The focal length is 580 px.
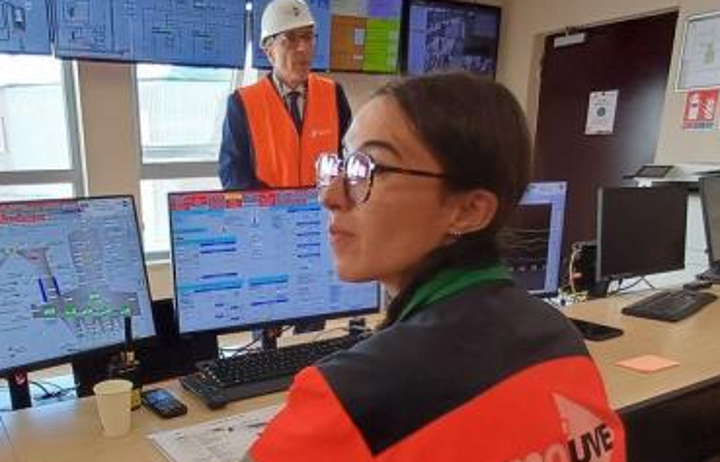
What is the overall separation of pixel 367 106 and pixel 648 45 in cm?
452

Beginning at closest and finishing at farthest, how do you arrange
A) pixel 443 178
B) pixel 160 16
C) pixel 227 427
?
pixel 443 178 < pixel 227 427 < pixel 160 16

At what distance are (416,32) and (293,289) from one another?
3.81 m

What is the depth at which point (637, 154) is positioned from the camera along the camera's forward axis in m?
4.82

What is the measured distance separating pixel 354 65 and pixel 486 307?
3884 mm

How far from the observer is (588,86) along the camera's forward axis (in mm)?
5079

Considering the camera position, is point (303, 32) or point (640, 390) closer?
point (640, 390)

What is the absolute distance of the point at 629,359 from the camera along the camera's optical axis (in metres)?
1.77

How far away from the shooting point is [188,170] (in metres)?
4.09

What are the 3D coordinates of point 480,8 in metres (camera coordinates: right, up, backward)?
(0.96, 1.85, -5.25)

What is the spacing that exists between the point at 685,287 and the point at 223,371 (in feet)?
7.01

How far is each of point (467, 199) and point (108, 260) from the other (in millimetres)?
839

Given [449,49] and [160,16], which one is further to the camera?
[449,49]

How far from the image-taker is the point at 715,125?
430cm

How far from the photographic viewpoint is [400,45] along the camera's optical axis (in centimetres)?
475

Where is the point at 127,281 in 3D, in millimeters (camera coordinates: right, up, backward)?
(-545, -119, -1271)

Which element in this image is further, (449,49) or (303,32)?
(449,49)

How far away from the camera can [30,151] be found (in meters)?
3.50

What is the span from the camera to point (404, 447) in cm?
60

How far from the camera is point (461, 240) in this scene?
80 cm

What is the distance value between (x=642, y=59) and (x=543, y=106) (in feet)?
2.78

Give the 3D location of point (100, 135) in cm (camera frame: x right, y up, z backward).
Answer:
(-171, 62, -361)

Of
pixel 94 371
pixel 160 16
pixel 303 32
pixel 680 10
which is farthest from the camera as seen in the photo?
pixel 680 10
